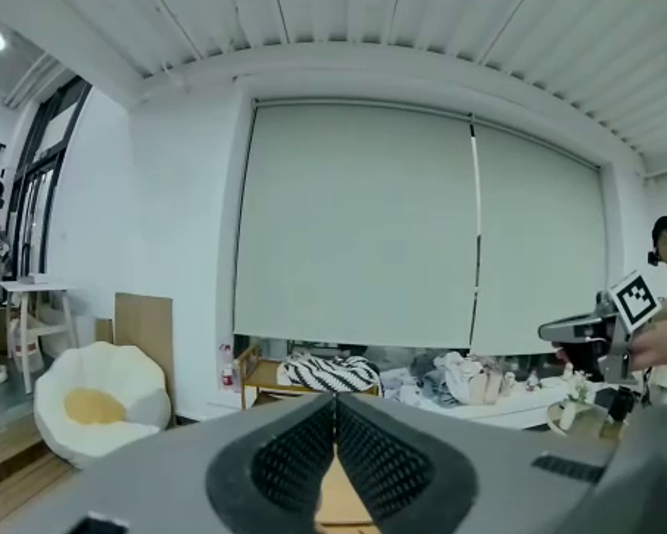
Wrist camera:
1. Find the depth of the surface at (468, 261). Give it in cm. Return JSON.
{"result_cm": 145}
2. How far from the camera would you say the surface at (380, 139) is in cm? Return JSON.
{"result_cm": 151}
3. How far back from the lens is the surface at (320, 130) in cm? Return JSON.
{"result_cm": 152}
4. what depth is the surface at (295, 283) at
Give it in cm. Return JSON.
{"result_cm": 148}
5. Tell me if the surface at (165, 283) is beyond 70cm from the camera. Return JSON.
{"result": true}
